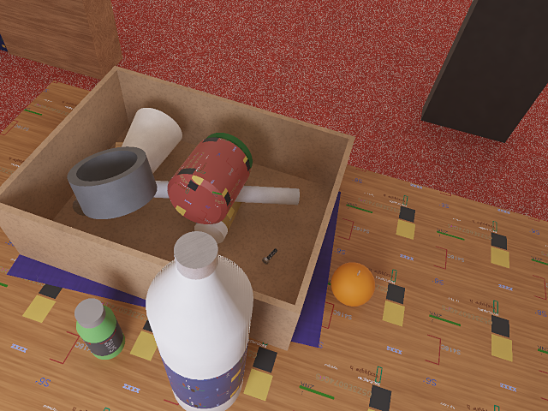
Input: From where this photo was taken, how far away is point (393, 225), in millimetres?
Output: About 721 mm.
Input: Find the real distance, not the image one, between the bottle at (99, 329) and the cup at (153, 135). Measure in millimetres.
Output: About 297 mm.
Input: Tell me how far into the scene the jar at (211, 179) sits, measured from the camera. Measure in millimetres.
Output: About 557 mm.
